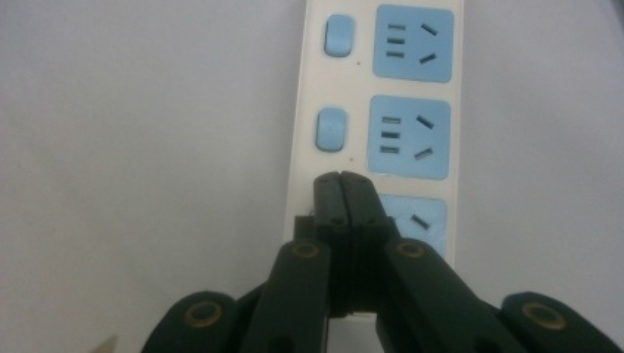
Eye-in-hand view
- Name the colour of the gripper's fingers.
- Black
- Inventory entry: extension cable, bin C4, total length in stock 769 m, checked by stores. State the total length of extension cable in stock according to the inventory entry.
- The total length of extension cable in stock is 769 m.
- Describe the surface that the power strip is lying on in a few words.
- A plain, pale surface
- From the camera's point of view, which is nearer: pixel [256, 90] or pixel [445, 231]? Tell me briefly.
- Going with pixel [445, 231].
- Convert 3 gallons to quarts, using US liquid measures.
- 3 US gallons is equal to 12 quarts.
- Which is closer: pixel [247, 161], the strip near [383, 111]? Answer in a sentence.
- I'd say the strip near [383, 111].
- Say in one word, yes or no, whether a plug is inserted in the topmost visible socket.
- No
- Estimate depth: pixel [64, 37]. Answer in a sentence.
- I'd say 171 mm.
